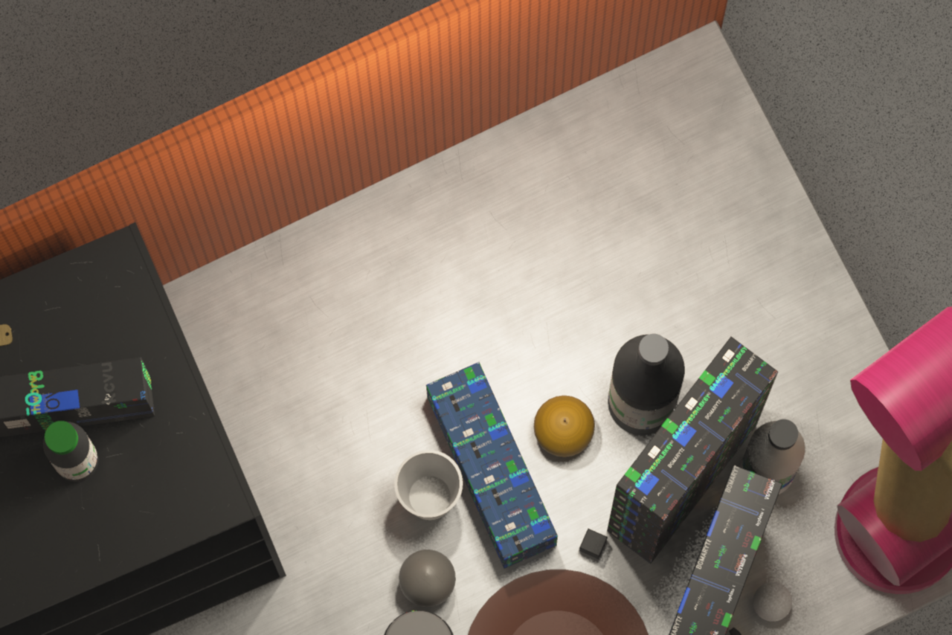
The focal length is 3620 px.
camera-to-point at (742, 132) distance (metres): 4.06
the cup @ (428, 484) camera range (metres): 3.98
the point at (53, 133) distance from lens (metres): 4.78
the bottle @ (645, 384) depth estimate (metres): 3.78
